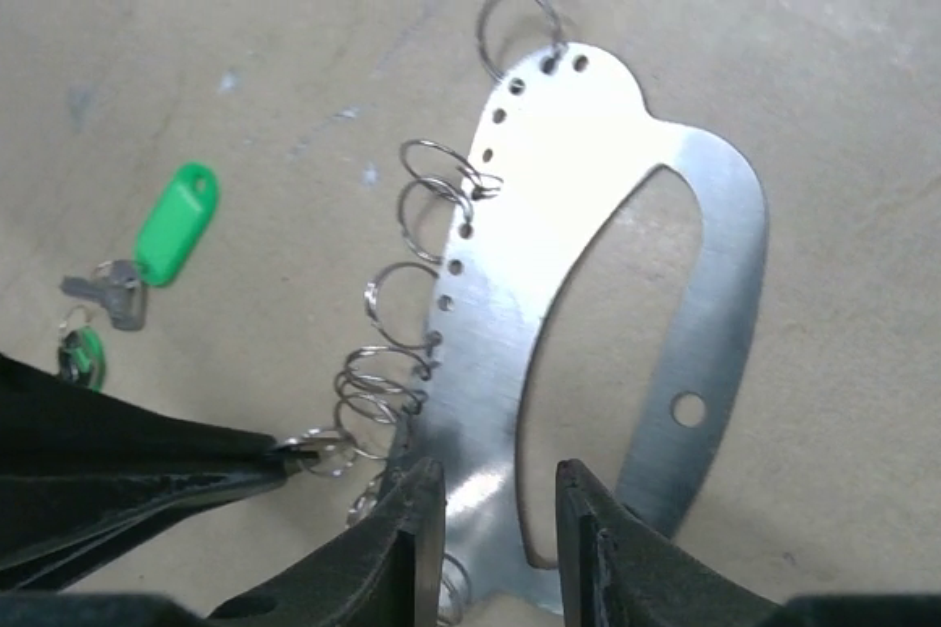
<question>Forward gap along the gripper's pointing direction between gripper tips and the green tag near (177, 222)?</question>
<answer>11.7 cm</answer>
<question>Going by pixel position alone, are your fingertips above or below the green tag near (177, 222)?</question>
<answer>below</answer>
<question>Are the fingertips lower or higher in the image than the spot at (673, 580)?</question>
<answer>higher</answer>
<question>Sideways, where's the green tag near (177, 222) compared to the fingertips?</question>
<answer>11.2 cm left</answer>
